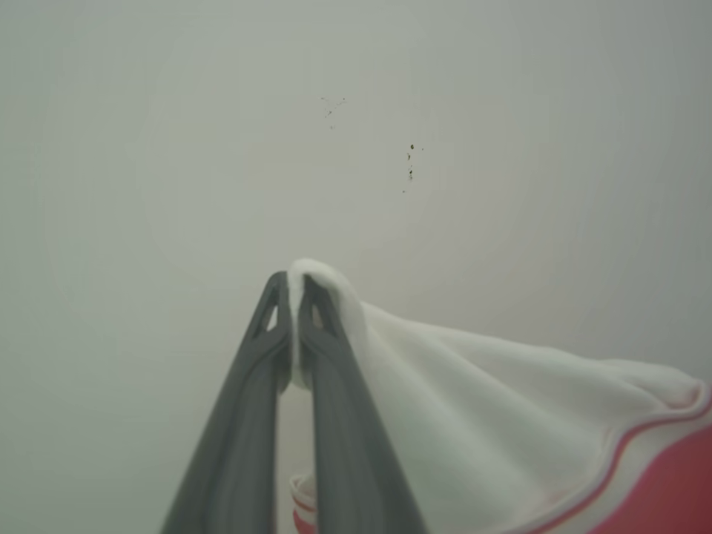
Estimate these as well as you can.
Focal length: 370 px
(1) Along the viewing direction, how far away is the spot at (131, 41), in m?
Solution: I'd say 0.377 metres.
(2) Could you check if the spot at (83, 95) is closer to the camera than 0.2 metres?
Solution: Nope
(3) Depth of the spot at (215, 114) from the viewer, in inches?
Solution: Roughly 15.6 inches from the viewpoint.
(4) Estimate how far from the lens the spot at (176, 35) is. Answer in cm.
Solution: 39.3 centimetres, roughly.
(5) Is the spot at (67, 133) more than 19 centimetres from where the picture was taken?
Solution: Yep
